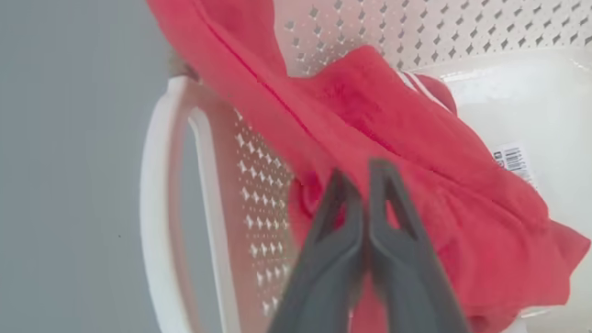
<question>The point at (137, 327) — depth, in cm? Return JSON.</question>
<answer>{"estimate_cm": 33.4}</answer>
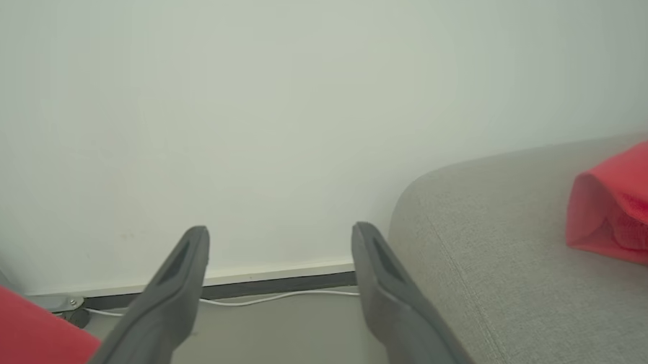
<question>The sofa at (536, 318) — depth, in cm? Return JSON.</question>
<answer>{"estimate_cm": 28.1}</answer>
